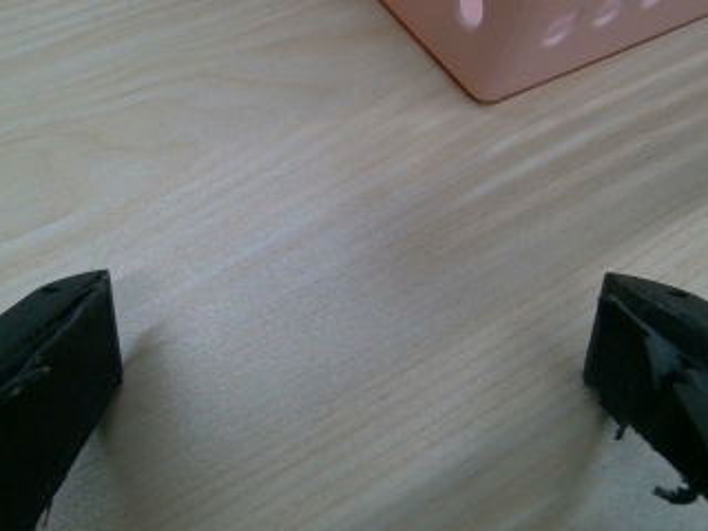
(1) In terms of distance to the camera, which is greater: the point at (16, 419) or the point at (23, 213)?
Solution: point at (23, 213)
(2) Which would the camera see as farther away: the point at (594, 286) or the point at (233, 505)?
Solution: point at (594, 286)
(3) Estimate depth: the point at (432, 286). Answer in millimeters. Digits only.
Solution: 111
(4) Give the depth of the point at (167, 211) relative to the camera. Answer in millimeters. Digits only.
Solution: 114
